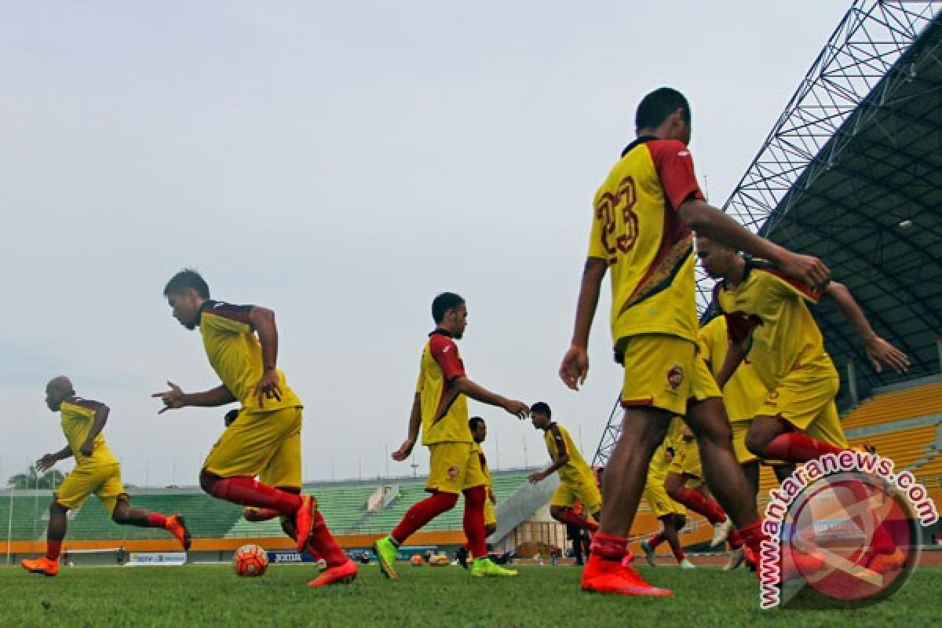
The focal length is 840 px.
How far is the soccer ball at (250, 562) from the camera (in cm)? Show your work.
Edge pixels: (233, 560), (268, 560)
Physical size: about 32.3 cm
Size in the image = 268 - 233 = 35 px
Depth = focal length * physical size / size in the image = 840 * 32.3 / 35 = 775.2 cm
